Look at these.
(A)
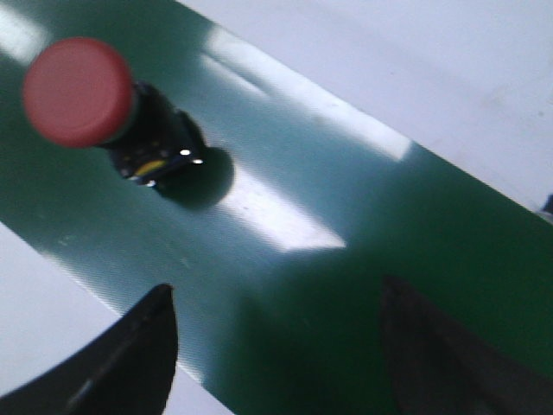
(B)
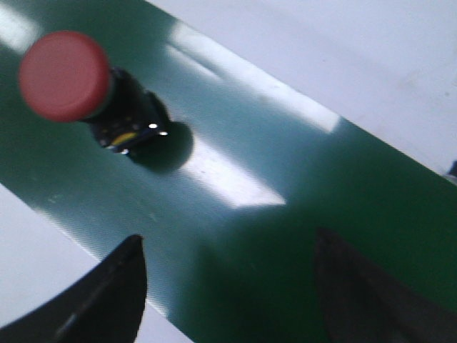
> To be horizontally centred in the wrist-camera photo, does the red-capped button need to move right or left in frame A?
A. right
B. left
A
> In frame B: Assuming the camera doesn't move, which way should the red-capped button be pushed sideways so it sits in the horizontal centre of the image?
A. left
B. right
B
